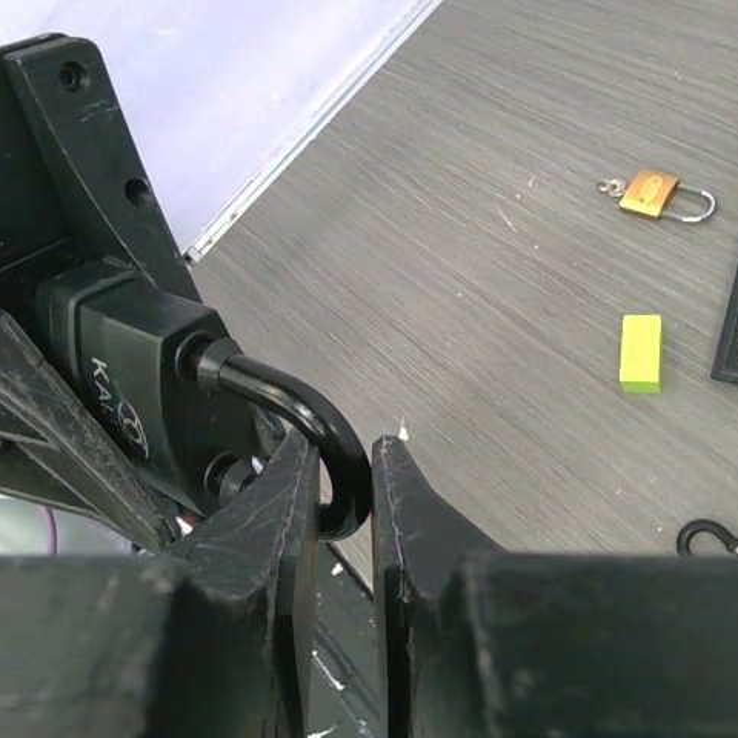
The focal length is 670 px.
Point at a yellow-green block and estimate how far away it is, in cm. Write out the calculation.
Position in the image: (641, 326)
Opposite edges: (639, 393), (642, 316)
Apparent size = √((642 - 639)² + (393 - 316)²) = 77 px
Real size ≈ 5.4 cm
Distance from the camera = focal length × real size / apparent size = 670 × 5.4 / 77 = 47.0 cm
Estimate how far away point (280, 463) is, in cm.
12.0
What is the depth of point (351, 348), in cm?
58.4
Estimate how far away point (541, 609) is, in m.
0.033
